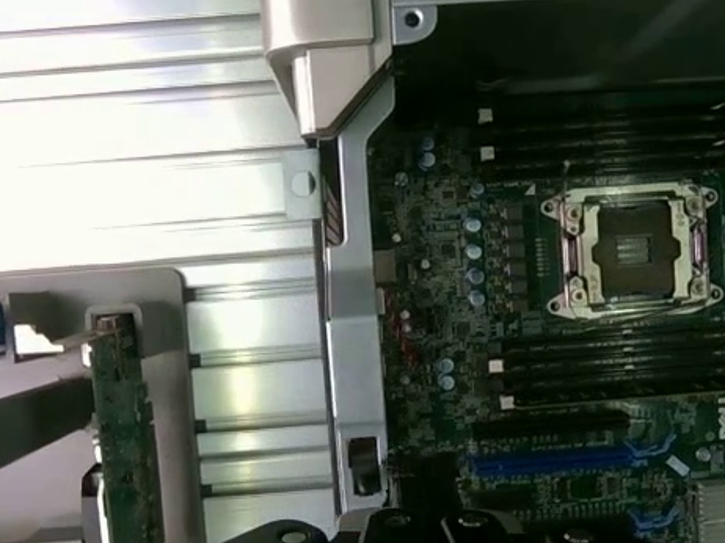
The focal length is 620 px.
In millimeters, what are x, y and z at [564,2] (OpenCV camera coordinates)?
(68, -91, 209)

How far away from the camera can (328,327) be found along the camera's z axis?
0.202m

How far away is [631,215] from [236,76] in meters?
0.242

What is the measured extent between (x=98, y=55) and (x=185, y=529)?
28.6cm

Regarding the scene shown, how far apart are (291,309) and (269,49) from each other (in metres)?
0.185

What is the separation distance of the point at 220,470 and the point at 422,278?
16.7 cm

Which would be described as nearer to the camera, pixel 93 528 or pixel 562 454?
pixel 93 528

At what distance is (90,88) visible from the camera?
1.226ft

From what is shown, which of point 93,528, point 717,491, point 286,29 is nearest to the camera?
point 286,29

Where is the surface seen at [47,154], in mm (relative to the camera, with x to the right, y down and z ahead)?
(-187, -69, 375)

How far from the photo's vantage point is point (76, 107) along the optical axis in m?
0.374

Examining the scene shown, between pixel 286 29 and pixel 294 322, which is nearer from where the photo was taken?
pixel 286 29

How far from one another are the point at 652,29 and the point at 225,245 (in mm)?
247

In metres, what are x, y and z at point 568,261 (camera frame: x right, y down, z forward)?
(0.116, -0.006, 0.342)

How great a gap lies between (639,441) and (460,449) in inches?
4.04

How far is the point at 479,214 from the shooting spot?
1.139 ft

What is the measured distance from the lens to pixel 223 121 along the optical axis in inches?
14.54

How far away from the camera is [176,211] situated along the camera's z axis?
1.217 feet

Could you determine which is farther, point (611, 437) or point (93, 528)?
point (611, 437)

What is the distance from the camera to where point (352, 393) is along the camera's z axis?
0.201 metres

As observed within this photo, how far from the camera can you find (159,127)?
14.63 inches

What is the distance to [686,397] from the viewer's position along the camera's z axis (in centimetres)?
34.3

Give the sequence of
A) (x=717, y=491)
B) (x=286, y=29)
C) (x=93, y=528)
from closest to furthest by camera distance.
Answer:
(x=286, y=29), (x=93, y=528), (x=717, y=491)
